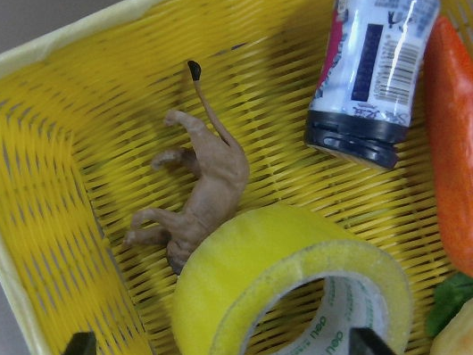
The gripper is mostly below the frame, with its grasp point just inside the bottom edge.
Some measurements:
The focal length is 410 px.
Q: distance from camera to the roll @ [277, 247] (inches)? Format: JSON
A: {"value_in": 6.9}
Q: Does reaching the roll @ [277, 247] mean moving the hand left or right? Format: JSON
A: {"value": "right"}
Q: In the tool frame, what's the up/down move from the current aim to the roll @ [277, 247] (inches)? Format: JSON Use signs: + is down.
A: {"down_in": -1.3}
